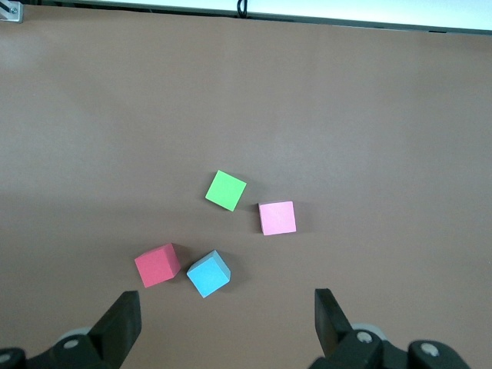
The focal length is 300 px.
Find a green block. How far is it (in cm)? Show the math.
Pixel: (226, 188)
Endpoints: (218, 205), (232, 176)
Span in the image = sqrt((232 - 218)^2 + (205 - 176)^2) = 32 px
Physical span: about 6.0 cm
Distance from the camera = focal length * physical span / span in the image = 300 * 6.0 / 32 = 56.2 cm
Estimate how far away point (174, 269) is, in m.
0.581
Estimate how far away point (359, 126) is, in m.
0.620
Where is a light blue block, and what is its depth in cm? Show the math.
Pixel: (209, 273)
Endpoints: (194, 284), (225, 263)
Span in the image = sqrt((225 - 194)^2 + (284 - 263)^2) = 37 px
Physical span: about 7.0 cm
Distance from the camera = focal length * physical span / span in the image = 300 * 7.0 / 37 = 56.8 cm
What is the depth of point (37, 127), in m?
0.624
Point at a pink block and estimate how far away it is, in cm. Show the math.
Pixel: (157, 265)
Endpoints: (139, 272), (177, 258)
Span in the image = sqrt((177 - 139)^2 + (272 - 258)^2) = 40 px
Physical span: about 7.5 cm
Distance from the camera = focal length * physical span / span in the image = 300 * 7.5 / 40 = 56.2 cm
